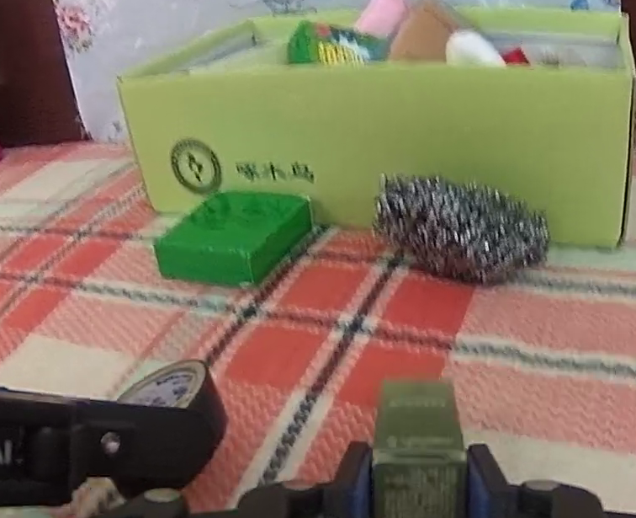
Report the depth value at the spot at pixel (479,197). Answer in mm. around 262 mm
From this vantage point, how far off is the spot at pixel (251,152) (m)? around 0.330 m
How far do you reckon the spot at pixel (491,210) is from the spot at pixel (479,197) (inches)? around 0.3 in
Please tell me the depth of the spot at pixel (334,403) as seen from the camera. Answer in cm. around 22.1 cm
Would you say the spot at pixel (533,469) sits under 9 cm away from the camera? no
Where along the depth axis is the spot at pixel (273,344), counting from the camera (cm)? around 25.5 cm
